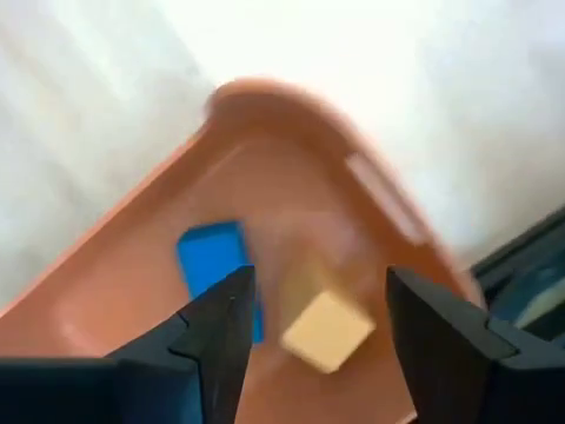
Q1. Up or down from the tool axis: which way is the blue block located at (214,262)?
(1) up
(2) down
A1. 2

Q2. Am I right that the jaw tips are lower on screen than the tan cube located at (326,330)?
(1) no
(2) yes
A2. 1

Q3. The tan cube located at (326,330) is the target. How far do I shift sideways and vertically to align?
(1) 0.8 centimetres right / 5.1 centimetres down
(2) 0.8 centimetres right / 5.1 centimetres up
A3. 1

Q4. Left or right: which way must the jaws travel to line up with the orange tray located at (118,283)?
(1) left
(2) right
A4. 1

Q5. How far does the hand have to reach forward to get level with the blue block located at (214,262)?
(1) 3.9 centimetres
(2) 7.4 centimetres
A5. 2

